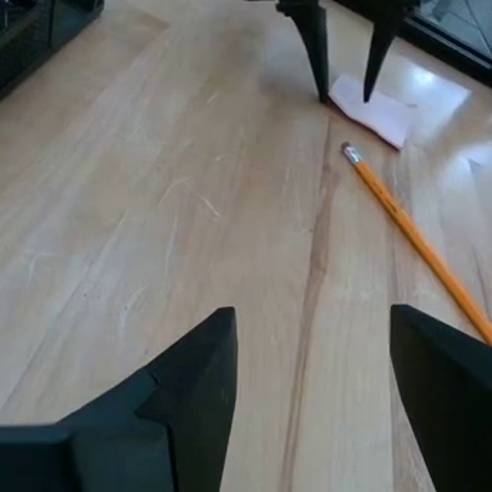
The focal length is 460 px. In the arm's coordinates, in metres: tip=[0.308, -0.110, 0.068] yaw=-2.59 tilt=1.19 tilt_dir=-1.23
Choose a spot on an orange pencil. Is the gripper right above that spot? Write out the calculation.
Orange pencil: pixel (487, 327)
Going straight down, the gripper lands at: (198, 435)
Error right in the picture ≈ 0.158 m
Error up in the picture ≈ 0.085 m
Picture right, in the arm's axes = (cos(yaw), sin(yaw)) = (cos(-2.59), sin(-2.59)) = (-0.852, -0.524)
Picture up, in the arm's axes = (-sin(yaw), cos(yaw)) = (0.524, -0.852)
Move = error right × picture right + error up × picture up = 0.158 × (-0.852, -0.524) + 0.085 × (0.524, -0.852) = (-0.090, -0.155) m
Goal = tip + move = (0.308, -0.110) + (-0.090, -0.155) = (0.218, -0.265) m
Length of the move = √((-0.090)² + (-0.155)²) = 0.179 m
Lined up (within 0.02 m)? 0.179 ≥ 0.02, so no
